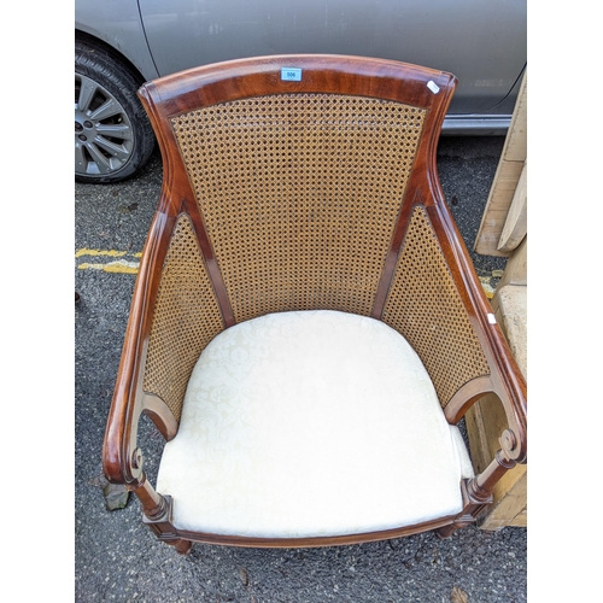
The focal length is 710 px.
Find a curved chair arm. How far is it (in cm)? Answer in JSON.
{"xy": [134, 370], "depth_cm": 102.9}
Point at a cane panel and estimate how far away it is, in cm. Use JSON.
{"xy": [299, 195], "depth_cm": 116.5}
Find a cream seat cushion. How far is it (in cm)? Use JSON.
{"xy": [311, 433], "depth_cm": 114.9}
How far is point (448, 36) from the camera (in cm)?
160.2
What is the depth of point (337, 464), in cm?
112.1
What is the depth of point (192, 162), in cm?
108.5
